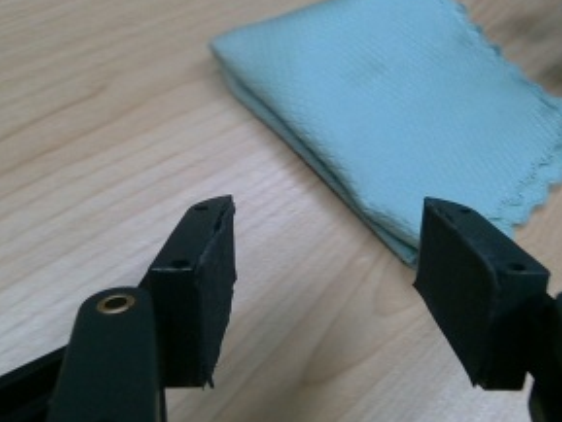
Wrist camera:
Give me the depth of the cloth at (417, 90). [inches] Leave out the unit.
7.2
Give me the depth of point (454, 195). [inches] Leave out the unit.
6.2
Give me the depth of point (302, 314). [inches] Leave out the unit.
4.9
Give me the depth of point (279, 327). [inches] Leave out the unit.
4.8
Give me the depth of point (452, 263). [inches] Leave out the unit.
3.2
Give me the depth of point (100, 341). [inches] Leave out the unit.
2.3
